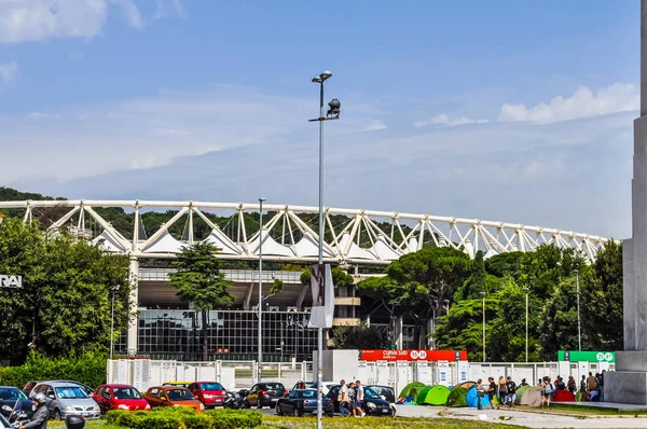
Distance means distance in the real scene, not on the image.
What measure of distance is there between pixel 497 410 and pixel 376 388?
6.28m

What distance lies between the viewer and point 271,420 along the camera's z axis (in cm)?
3456

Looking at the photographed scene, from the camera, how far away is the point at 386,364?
61688mm

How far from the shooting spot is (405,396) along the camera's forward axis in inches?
2259

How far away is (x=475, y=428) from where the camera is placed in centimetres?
3197

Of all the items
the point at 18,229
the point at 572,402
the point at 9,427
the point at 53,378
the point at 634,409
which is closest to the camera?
the point at 9,427

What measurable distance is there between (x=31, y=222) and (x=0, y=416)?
193 ft

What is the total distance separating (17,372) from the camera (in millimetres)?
59062

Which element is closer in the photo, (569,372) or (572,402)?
(572,402)

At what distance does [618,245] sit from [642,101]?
36.5 meters

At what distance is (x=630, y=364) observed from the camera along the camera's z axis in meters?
38.9

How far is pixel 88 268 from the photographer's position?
72.8 meters

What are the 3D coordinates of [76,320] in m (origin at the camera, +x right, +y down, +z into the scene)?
(-17.05, 7.32, 69.06)

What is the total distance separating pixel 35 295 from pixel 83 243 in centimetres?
1006

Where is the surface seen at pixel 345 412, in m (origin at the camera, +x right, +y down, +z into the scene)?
(0.90, 8.06, 40.84)

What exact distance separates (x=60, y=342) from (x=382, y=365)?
22.2 m

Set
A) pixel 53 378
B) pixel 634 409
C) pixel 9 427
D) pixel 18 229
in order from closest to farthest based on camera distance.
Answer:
pixel 9 427
pixel 634 409
pixel 53 378
pixel 18 229

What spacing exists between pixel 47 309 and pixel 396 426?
1621 inches

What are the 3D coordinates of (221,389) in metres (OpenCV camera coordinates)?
(-5.01, 8.61, 49.28)

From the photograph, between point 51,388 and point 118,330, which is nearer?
point 51,388

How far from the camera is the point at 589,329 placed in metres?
74.9

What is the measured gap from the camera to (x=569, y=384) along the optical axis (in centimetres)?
5269
